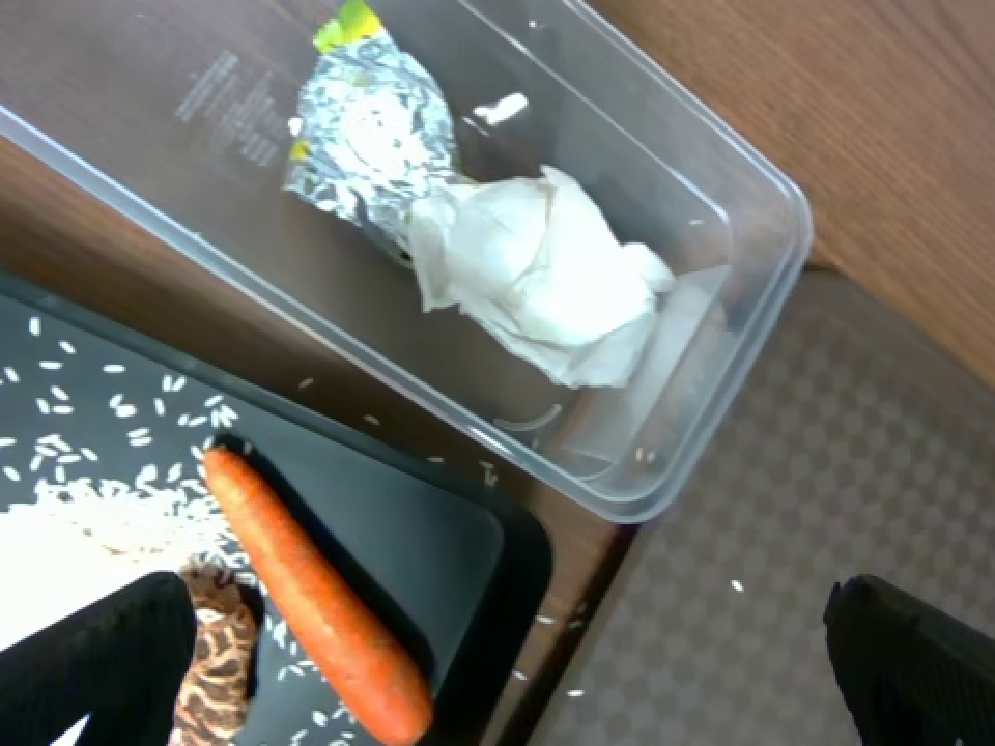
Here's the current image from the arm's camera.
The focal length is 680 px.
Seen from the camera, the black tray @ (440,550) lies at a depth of 11.4 in.
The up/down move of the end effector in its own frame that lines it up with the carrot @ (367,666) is 5.5 in down.
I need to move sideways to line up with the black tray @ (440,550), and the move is 1.3 in to the left.
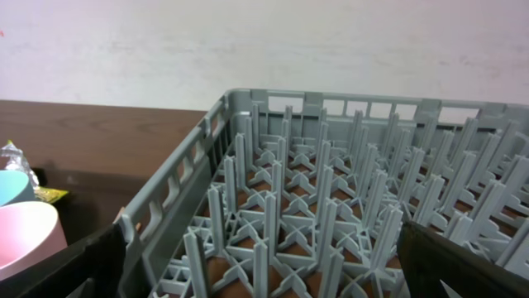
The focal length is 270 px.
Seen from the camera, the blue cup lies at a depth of 9.7 in.
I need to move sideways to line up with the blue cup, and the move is 8.9 in to the left.
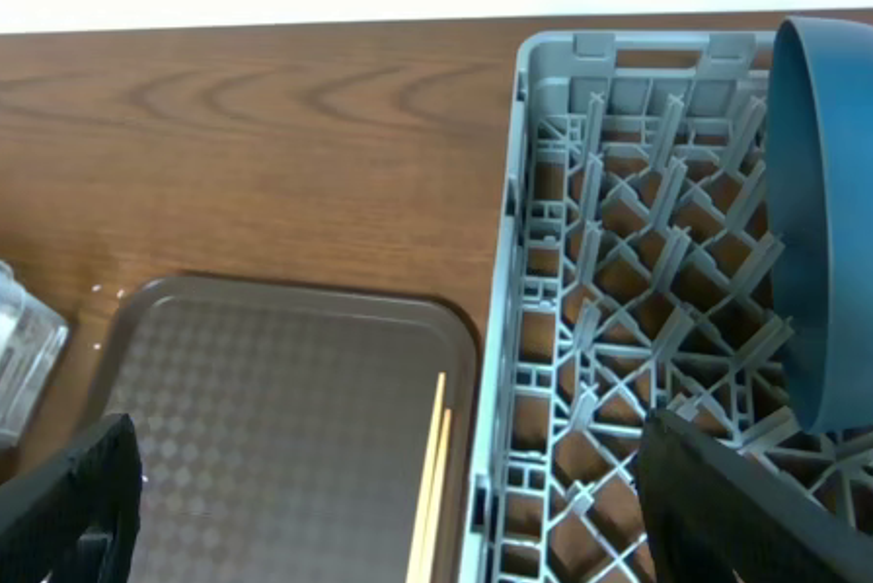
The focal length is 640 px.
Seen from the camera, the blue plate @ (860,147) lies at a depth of 8.9 in.
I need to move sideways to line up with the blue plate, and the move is 6.6 in to the right.
